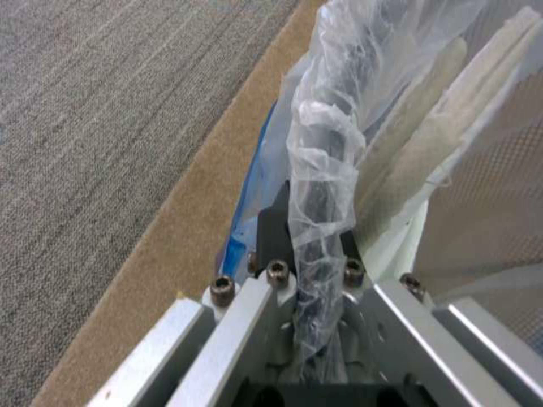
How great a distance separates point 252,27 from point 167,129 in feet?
0.971

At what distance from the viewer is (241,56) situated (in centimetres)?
59.1

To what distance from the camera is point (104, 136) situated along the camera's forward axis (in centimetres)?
45.5

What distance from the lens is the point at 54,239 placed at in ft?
1.250

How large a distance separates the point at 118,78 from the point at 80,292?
0.298 meters

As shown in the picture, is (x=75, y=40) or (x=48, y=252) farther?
(x=75, y=40)

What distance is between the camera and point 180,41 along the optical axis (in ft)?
1.877

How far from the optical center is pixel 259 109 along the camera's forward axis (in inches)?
21.39

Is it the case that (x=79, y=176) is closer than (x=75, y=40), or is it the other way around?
(x=79, y=176)

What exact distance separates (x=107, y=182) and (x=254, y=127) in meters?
0.258

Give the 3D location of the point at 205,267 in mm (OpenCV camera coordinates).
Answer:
(-98, 68, 411)

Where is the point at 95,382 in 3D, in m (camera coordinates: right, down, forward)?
(-0.215, 0.162, 0.333)

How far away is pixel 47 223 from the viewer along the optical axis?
38.7cm

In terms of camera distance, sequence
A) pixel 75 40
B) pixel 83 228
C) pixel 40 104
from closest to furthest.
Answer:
pixel 83 228, pixel 40 104, pixel 75 40

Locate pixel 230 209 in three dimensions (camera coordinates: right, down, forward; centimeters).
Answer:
(-6.6, 0.4, 45.2)

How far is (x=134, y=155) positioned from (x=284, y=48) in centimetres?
37.7

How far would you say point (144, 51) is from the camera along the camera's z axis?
541 millimetres

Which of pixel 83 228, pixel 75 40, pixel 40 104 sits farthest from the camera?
pixel 75 40

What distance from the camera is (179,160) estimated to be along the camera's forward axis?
46.9 centimetres

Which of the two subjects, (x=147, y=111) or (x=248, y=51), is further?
(x=248, y=51)

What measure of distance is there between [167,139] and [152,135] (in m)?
0.026

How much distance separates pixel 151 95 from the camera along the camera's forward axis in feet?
1.653

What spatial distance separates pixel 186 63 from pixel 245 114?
149 millimetres
